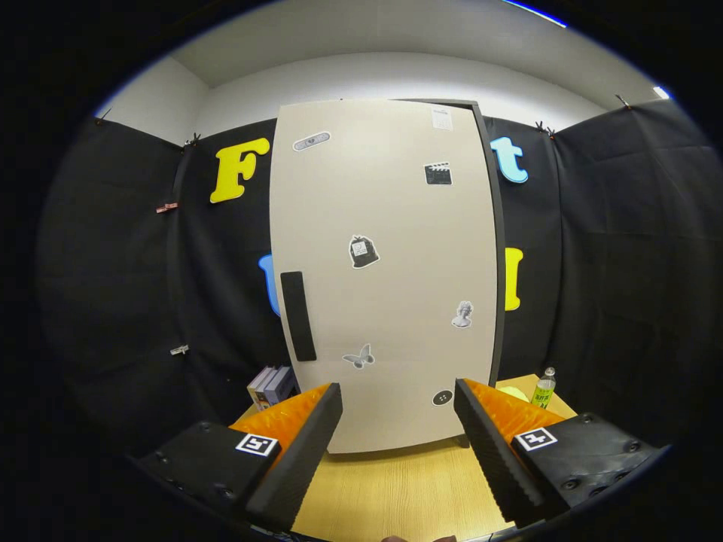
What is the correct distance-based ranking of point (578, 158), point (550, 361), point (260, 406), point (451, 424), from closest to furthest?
point (451, 424) → point (260, 406) → point (578, 158) → point (550, 361)

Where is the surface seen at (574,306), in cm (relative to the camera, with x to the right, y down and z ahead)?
(89.3, 16.7, 75.1)

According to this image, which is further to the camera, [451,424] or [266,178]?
[266,178]

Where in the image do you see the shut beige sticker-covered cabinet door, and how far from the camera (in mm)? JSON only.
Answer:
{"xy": [382, 226], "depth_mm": 346}

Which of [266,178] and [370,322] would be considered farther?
[266,178]

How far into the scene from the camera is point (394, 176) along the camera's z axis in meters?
0.341

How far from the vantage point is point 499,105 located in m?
0.814

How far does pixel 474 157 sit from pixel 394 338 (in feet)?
1.212

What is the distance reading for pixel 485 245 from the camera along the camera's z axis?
36.0cm

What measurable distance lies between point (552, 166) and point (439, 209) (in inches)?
38.48

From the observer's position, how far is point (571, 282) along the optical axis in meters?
0.771

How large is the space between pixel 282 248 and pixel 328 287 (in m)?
0.093

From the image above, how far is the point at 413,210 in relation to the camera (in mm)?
348

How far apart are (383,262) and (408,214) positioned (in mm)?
89

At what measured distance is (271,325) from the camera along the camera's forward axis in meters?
0.973

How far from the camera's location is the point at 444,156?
1.130 feet

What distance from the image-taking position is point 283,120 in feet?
1.039

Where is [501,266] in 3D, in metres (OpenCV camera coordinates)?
(0.231, -0.010, 0.364)
